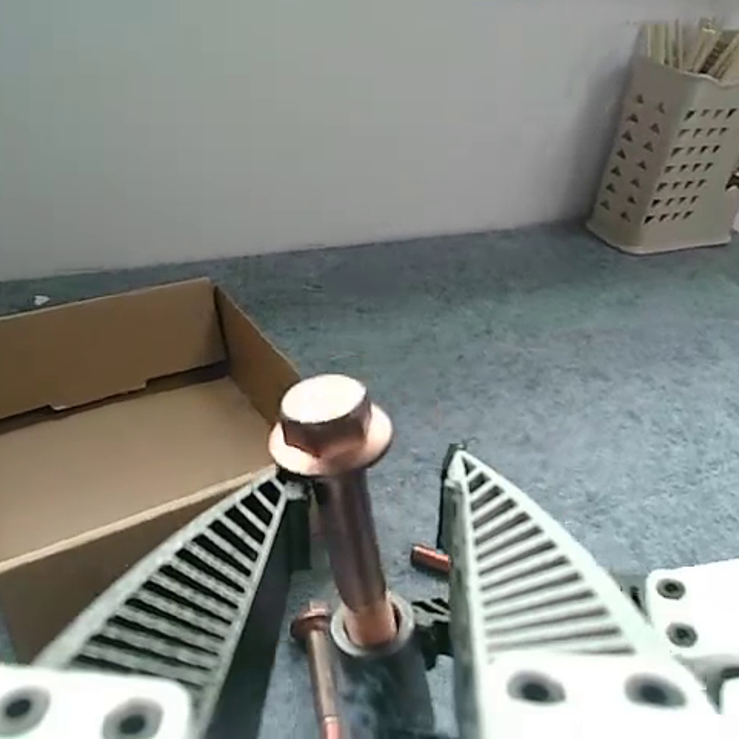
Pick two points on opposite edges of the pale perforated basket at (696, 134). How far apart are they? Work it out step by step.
True size ~ 14.9 cm
Edge pixels: (665, 249), (714, 81)
Apparent size = sqrt((714 - 665)**2 + (249 - 81)**2) = 175 px
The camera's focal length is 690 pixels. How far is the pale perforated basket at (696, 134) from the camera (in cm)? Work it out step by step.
Distance = focal length * true size / apparent size = 690 * 14.9 / 175 = 58.7 cm
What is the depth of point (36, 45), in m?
0.400
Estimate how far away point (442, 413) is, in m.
0.414
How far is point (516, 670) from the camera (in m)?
0.081
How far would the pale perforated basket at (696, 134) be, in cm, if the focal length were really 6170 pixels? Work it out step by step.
Distance = focal length * true size / apparent size = 6170 * 14.9 / 175 = 525.3 cm
